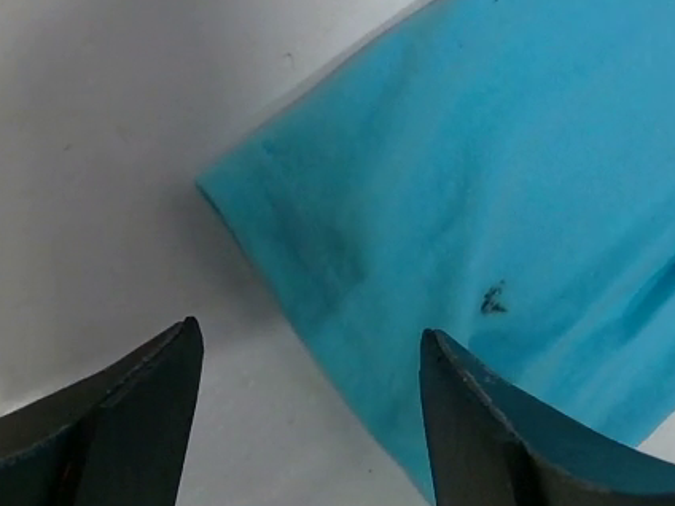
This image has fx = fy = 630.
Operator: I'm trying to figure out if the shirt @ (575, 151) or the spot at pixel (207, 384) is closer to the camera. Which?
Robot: spot at pixel (207, 384)
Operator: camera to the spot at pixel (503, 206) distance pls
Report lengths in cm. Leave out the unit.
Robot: 19.4
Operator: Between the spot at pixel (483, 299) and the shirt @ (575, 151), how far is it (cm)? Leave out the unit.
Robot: 5.6
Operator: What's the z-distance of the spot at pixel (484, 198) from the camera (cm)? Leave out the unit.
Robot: 19.0
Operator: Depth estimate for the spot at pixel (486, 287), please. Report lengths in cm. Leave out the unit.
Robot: 20.0
